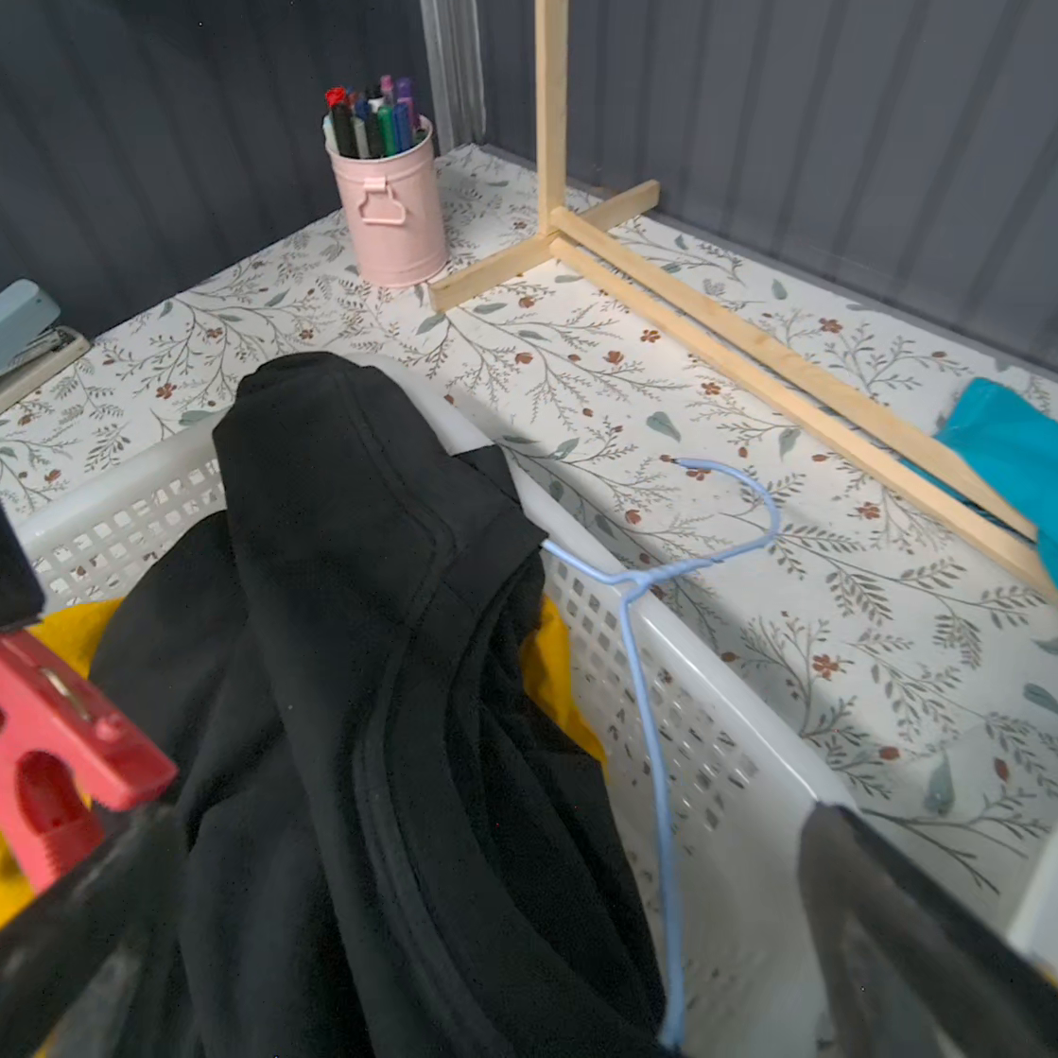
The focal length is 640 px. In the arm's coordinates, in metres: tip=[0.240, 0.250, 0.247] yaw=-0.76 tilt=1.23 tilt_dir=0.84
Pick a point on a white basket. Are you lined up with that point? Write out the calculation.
White basket: pixel (747, 780)
Spot straight below the gripper: (529, 961)
Error right in the picture ≈ 0.081 m
Error up in the picture ≈ 0.062 m
Picture right, in the arm's axes = (cos(yaw), sin(yaw)) = (cos(-0.76), sin(-0.76)) = (0.725, -0.689)
Picture up, in the arm's axes = (-sin(yaw), cos(yaw)) = (0.689, 0.725)
Move = error right × picture right + error up × picture up = 0.081 × (0.725, -0.689) + 0.062 × (0.689, 0.725) = (0.101, -0.011) m
New position = tip + move = (0.240, 0.250) + (0.101, -0.011) = (0.341, 0.239) m
Length of the move = √(0.101² + (-0.011)²) = 0.102 m
Lined up (within 0.02 m)? 0.102 ≥ 0.02, so no
